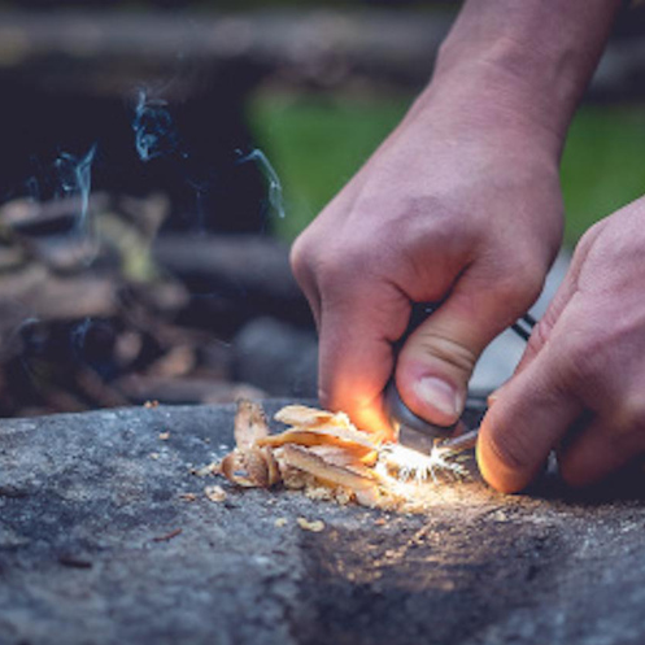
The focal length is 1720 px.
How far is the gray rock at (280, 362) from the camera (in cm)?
67.7
